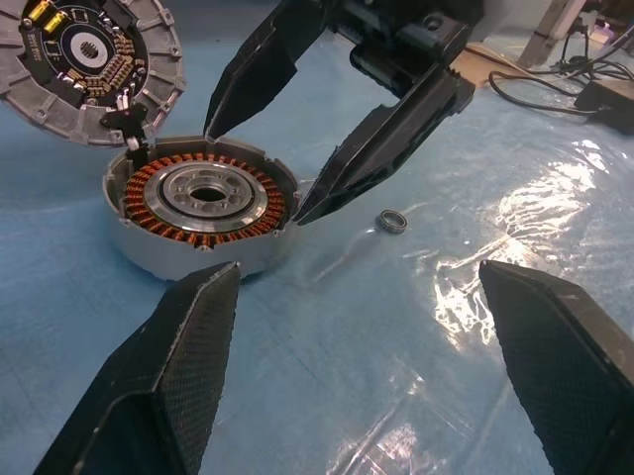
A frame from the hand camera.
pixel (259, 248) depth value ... 17.9 cm.
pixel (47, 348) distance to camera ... 15.0 cm.
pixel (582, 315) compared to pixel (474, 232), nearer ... Pixel (582, 315).
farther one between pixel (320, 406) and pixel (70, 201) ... Pixel (70, 201).
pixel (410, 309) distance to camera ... 21.4 cm.
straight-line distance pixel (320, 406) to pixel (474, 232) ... 18.6 cm.
